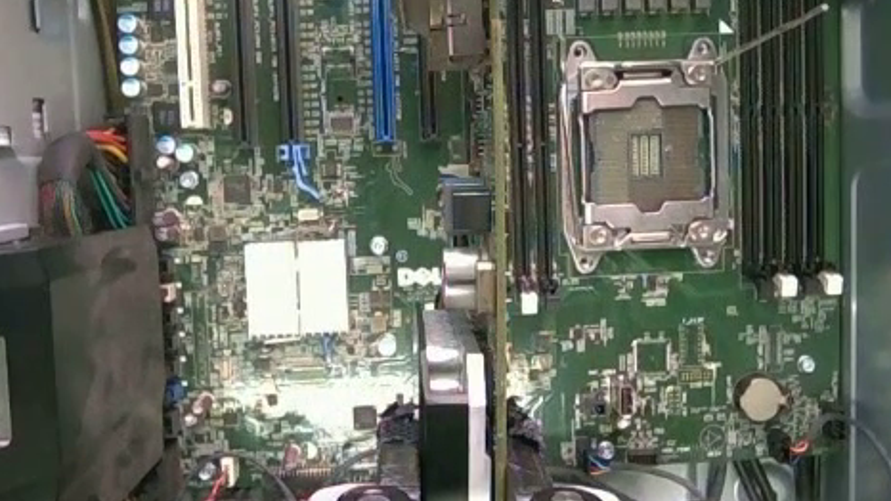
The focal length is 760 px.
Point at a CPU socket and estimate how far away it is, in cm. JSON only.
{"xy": [645, 125], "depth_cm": 33.5}
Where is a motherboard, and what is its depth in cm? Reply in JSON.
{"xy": [675, 289], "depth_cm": 34.3}
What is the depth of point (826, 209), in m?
0.340
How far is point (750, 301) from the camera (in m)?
0.345
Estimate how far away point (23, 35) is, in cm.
26.3
